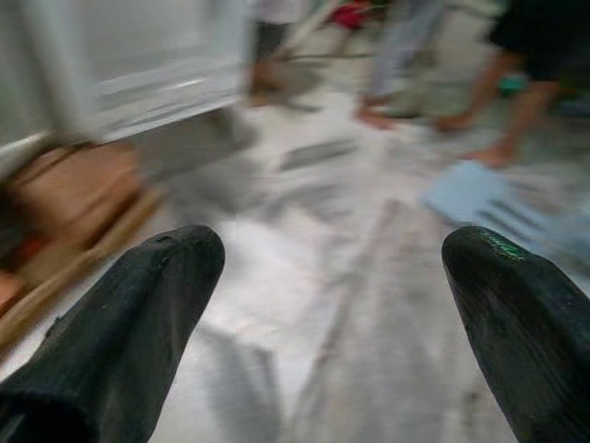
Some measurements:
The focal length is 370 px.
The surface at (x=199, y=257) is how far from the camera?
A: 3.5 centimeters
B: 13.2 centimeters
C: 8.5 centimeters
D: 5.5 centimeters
C
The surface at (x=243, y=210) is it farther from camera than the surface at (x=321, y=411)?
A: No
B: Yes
B
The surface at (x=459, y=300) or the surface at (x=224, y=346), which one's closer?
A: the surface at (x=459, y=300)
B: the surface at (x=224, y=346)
A
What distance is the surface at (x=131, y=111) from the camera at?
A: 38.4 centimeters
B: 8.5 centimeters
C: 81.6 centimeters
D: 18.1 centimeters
C
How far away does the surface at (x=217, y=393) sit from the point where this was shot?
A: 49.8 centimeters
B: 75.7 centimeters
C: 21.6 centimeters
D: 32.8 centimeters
B
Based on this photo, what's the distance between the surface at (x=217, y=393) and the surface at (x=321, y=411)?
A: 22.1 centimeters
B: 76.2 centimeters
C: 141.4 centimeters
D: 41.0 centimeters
A
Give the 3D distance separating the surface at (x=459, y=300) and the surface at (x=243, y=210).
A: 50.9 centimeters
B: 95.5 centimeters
B
